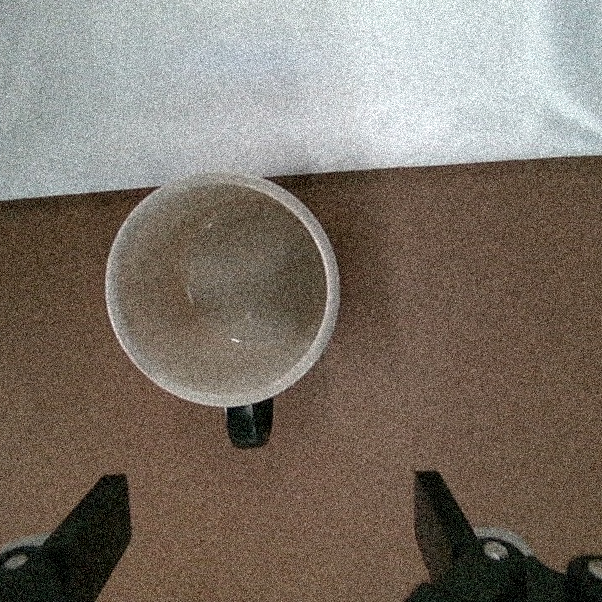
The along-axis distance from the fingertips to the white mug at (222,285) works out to 4.9 inches.
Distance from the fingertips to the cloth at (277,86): 8.1 inches.
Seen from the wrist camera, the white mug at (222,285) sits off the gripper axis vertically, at 2.2 inches up.
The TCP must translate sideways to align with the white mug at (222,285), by 1.4 inches to the left.
